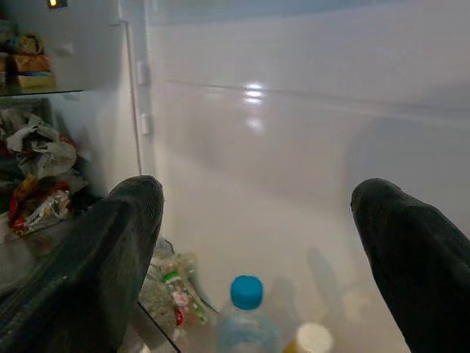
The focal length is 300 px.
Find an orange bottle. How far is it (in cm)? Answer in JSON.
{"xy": [312, 339], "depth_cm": 23.8}
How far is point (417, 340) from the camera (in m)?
0.069
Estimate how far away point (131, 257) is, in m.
0.070
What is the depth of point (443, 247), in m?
0.061
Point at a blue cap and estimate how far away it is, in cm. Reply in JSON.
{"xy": [246, 292], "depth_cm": 26.2}
